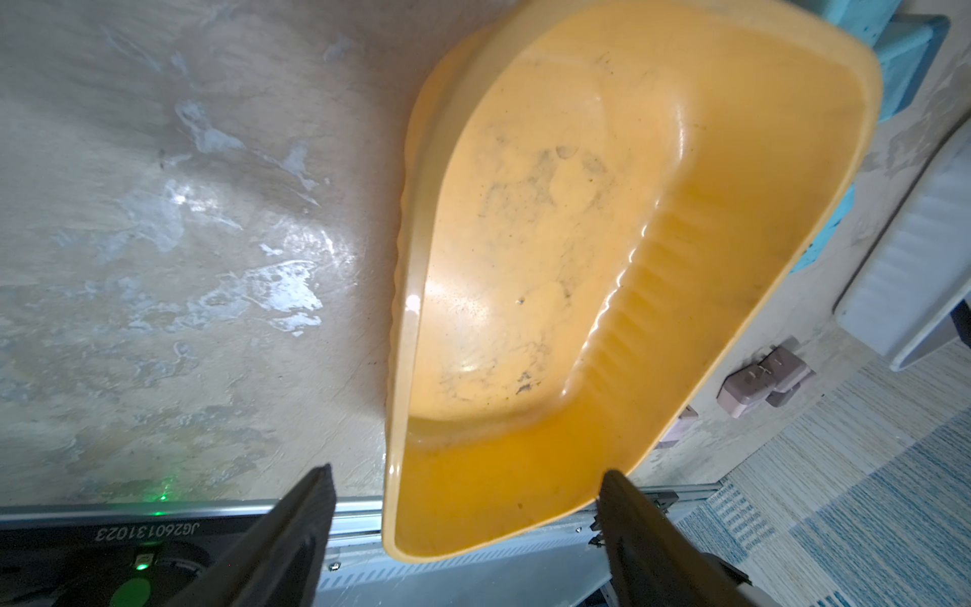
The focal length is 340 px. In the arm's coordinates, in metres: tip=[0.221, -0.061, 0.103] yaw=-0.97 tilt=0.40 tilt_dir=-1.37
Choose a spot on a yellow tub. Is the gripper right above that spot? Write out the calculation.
Yellow tub: pixel (635, 146)
Going straight down, the gripper lands at: (406, 301)
Offset right in the image: about 0.111 m
Offset up in the image: about 0.058 m
Image right, in the arm's axes = (cos(yaw), sin(yaw)) = (cos(-0.97), sin(-0.97)) = (0.565, -0.825)
Image up, in the arm's axes = (-sin(yaw), cos(yaw)) = (0.825, 0.565)
Move = offset right * image right + offset up * image up = 0.111 * (0.565, -0.825) + 0.058 * (0.825, 0.565) = (0.111, -0.059) m
Target = tip + move = (0.221, -0.061) + (0.111, -0.059) = (0.332, -0.120) m
Distance to move = sqrt(0.111^2 + (-0.059)^2) = 0.126 m
Lined up (within 0.02 m)? 0.126 >= 0.02, so no
